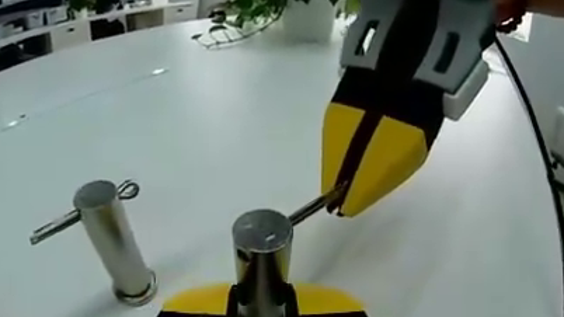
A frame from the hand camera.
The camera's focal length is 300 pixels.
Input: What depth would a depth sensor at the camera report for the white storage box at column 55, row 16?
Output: The white storage box at column 55, row 16 sits about 354.9 centimeters away.
